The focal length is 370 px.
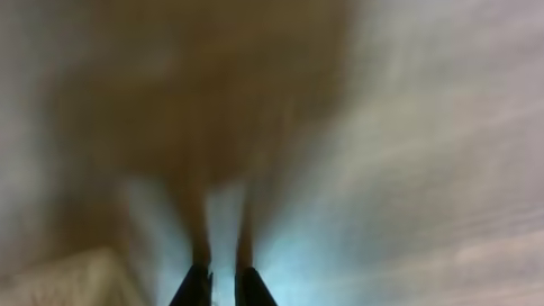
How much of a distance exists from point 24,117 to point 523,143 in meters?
0.11

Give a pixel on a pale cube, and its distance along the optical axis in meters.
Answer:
(46,298), 0.094 meters

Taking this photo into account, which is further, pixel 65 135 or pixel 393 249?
pixel 393 249

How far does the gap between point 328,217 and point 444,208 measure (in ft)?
0.10

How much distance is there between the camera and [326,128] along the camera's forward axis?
8.2 cm

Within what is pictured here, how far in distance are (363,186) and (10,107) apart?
8.2 cm

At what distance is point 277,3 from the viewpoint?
0.07 metres

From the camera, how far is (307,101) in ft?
0.26

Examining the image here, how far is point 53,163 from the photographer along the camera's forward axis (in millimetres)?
79

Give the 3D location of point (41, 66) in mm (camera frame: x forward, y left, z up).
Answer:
(70, 47, 18)

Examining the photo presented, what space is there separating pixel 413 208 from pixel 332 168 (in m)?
0.03

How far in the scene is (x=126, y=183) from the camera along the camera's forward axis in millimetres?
83

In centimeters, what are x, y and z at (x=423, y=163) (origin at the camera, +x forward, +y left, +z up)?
(8.9, -3.5, -0.2)

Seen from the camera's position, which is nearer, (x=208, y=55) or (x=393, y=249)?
(x=208, y=55)

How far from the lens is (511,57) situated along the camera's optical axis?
0.265 feet

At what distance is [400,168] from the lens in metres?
0.09

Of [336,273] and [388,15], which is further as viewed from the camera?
[336,273]

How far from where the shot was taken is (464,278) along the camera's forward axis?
0.11 meters
